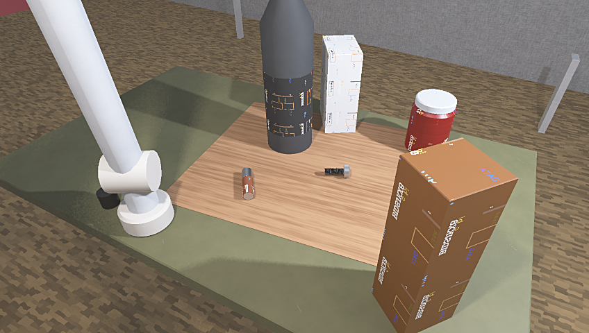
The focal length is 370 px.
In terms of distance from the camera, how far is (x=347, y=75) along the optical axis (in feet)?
2.219

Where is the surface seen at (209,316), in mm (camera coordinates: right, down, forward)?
(-288, 507, 1239)

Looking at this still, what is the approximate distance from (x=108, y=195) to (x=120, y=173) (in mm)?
119

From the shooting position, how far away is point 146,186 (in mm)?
493

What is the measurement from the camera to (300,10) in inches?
21.90

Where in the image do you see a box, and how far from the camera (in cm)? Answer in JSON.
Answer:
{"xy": [437, 231], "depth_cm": 30.6}

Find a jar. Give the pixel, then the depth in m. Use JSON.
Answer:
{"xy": [430, 119], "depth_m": 0.629}

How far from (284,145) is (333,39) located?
0.753ft

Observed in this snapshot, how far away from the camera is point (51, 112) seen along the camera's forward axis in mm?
2338

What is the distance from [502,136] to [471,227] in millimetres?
2022

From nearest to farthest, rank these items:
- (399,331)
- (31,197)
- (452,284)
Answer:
(452,284)
(399,331)
(31,197)

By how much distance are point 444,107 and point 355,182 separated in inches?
7.70

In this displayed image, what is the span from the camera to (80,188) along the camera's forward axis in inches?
24.90

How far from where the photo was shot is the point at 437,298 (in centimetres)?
38.7

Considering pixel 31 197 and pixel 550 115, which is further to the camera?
pixel 550 115

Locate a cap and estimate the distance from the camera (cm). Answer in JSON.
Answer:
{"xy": [108, 199], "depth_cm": 57.9}

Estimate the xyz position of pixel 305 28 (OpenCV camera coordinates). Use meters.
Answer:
(0.017, -0.213, 0.563)

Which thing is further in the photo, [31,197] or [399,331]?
[31,197]

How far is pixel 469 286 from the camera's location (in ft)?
1.546

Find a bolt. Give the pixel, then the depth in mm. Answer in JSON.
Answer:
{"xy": [339, 171], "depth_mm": 635}

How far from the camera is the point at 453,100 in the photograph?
63.3 cm
